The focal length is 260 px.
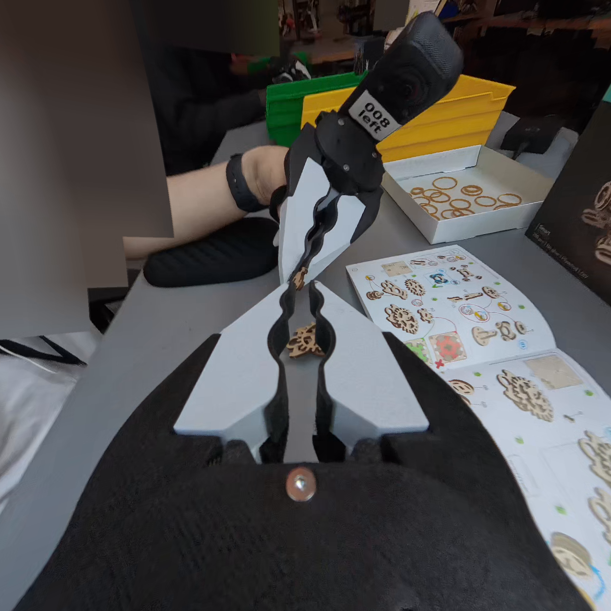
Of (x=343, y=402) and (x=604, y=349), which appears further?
(x=604, y=349)

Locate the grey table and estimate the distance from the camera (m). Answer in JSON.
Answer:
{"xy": [185, 317], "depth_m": 0.288}

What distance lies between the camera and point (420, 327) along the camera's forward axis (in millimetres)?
228

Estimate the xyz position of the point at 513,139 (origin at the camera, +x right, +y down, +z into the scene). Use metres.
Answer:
(0.367, -0.293, 0.452)

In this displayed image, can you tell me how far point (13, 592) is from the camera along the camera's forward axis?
0.153 meters

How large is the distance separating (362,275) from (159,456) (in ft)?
0.869

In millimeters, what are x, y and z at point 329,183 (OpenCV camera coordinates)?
(19, -97, 203)

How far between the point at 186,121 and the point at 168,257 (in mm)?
745

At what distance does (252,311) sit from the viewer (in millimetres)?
108

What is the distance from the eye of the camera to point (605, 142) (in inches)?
8.54

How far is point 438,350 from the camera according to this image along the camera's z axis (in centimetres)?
21.7

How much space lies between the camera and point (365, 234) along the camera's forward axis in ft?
1.157

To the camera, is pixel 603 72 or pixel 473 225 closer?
pixel 473 225

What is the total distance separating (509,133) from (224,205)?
0.514 m

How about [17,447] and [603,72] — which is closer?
[17,447]

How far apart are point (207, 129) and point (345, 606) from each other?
1.061 m

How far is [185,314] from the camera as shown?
0.953 feet

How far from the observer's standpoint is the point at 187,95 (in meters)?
0.809
